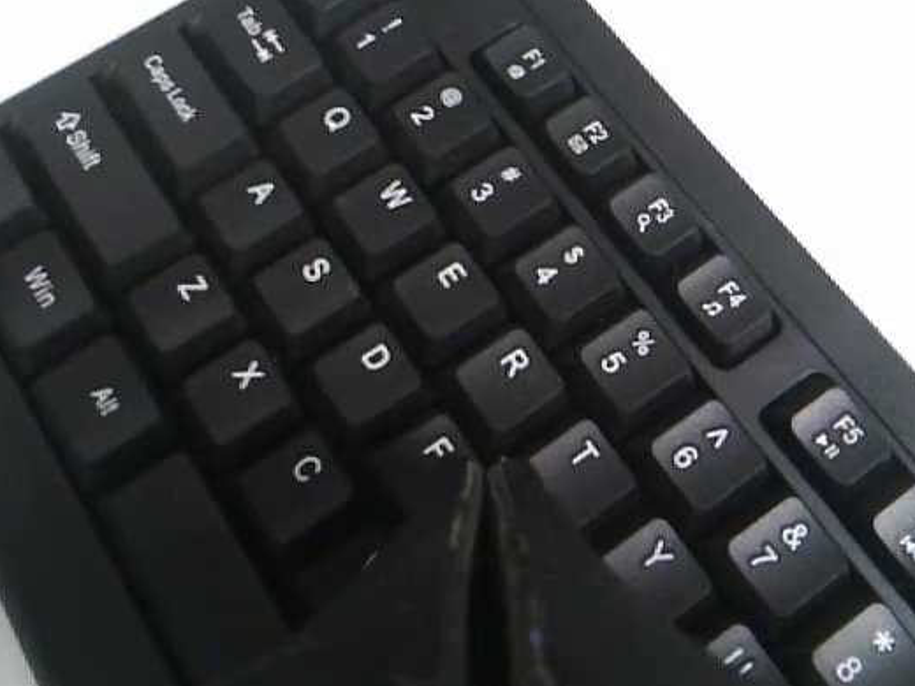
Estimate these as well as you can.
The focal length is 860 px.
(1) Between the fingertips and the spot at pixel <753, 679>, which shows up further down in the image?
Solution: the spot at pixel <753, 679>
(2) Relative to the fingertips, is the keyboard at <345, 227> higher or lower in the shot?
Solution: higher
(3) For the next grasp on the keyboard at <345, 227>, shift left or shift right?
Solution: left
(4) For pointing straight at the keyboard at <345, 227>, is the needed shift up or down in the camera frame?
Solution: up
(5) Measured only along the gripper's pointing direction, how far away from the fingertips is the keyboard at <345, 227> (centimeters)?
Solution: 4.8
